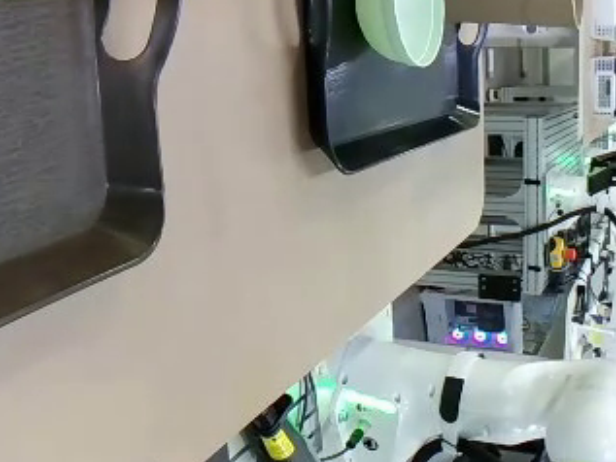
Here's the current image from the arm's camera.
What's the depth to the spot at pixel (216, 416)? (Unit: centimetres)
46.1cm
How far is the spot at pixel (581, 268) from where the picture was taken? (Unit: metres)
2.393m
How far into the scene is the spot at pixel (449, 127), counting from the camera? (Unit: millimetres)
763mm
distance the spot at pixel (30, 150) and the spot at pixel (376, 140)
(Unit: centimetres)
37.5cm
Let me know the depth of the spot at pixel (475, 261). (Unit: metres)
2.588m
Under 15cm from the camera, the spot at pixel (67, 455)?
Nope
